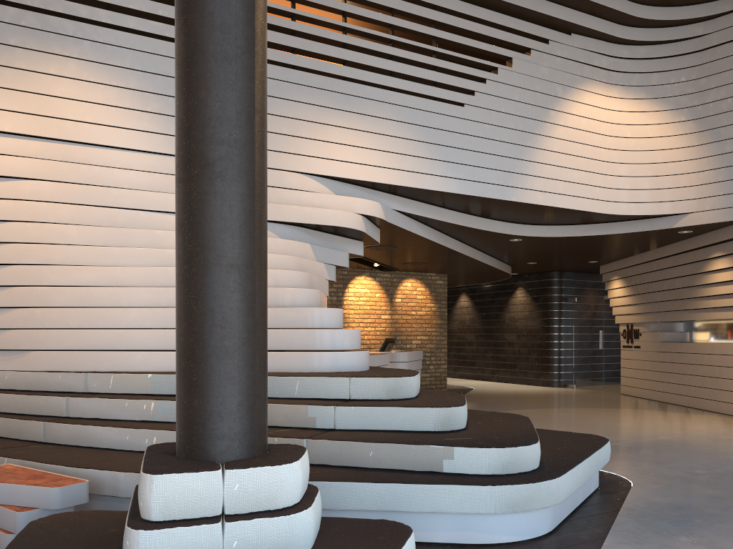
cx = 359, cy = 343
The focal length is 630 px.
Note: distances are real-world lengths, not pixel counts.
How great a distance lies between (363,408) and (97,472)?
1.73 meters

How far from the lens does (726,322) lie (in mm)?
10020

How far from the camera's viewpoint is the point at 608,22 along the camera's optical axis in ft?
27.5

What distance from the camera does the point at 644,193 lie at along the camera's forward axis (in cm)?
879

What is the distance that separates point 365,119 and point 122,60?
8.19ft

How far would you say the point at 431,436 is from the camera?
13.3 feet

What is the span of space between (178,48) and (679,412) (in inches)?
375

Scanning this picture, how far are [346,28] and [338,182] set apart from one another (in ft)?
5.42

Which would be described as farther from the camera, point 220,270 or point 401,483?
point 401,483

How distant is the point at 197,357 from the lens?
2475 millimetres

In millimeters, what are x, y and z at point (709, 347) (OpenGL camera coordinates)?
(5531, -69, -9958)

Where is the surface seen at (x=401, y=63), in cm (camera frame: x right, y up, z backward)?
(47, 313, -705)

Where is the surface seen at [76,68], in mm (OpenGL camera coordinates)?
(-2436, 2372, -5448)

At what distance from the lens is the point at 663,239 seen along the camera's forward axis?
9824 mm

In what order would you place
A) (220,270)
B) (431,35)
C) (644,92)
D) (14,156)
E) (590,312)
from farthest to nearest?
(590,312)
(644,92)
(431,35)
(14,156)
(220,270)

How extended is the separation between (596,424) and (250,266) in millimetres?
7101

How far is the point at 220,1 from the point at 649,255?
10.4 m

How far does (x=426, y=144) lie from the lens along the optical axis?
7226 millimetres

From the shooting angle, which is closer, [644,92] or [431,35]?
[431,35]

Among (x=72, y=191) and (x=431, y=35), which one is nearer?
(x=72, y=191)

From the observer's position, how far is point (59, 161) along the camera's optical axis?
17.7 feet

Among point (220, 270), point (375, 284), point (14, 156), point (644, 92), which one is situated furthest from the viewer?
point (375, 284)

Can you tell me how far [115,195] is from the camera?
220 inches
